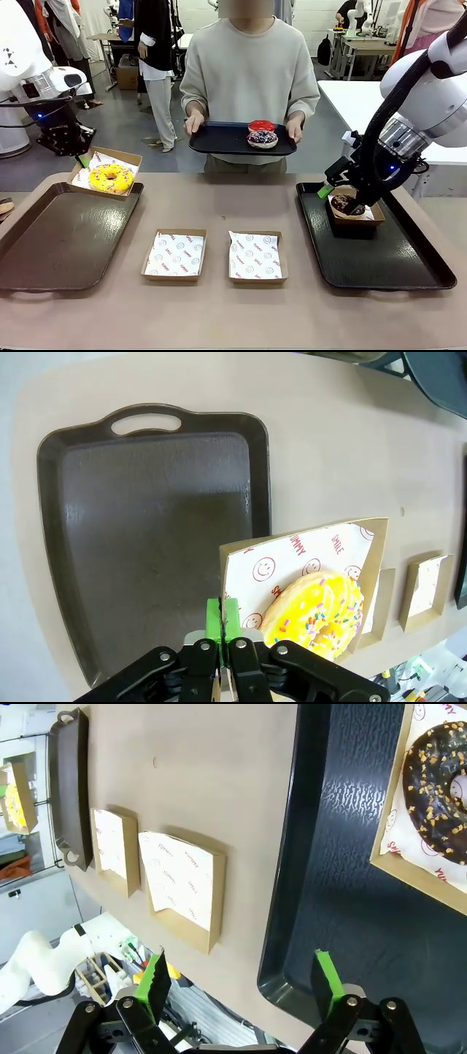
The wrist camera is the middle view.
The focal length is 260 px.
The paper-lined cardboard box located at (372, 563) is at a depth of 20cm.
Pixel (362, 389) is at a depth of 34cm.
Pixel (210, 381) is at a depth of 31cm.
